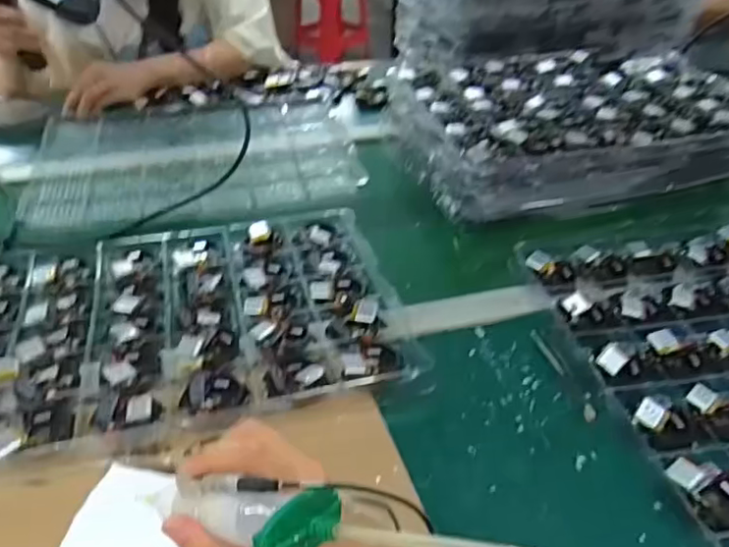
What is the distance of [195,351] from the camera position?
54.6 cm

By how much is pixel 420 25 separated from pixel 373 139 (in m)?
0.27

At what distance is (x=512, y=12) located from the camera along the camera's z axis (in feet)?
3.21

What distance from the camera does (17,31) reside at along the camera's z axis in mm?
944

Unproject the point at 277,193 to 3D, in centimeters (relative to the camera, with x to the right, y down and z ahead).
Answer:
(-11.5, -10.3, 81.8)

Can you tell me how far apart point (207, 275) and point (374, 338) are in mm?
212

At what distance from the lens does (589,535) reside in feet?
1.44

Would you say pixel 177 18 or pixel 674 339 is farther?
pixel 177 18

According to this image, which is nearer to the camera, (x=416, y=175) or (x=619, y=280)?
(x=619, y=280)

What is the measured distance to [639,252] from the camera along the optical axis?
669mm

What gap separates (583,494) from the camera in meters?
0.46

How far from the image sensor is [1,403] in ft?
1.66

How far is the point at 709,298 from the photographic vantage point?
625 mm

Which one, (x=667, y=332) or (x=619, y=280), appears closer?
(x=667, y=332)

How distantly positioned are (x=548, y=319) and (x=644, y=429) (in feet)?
0.48

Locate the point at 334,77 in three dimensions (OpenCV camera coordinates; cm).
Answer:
(-5.5, -35.4, 114.7)

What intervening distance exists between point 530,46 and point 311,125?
0.37m

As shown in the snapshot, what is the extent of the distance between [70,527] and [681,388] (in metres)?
0.49

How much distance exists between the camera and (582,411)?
0.51m

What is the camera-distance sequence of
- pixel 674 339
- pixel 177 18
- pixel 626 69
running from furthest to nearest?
pixel 177 18 → pixel 626 69 → pixel 674 339

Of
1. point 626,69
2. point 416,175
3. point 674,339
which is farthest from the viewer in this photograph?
point 626,69

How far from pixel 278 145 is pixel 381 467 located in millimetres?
569

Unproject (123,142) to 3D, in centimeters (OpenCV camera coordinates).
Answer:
(-36.1, -19.3, 93.2)
